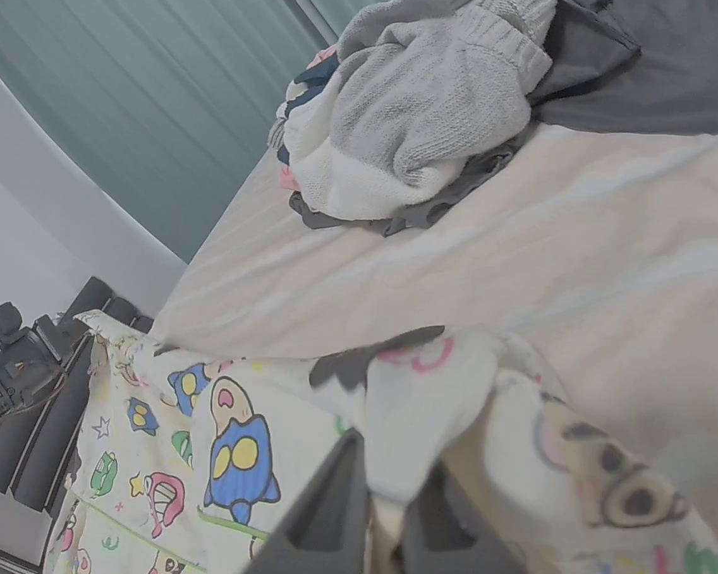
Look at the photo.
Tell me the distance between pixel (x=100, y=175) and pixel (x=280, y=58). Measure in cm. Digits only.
132.1
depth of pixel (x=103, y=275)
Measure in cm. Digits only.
159.6
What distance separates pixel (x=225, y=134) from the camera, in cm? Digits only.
141.8
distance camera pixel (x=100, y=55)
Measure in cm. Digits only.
107.8
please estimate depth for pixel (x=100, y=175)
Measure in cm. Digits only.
157.2
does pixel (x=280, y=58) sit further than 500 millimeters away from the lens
yes
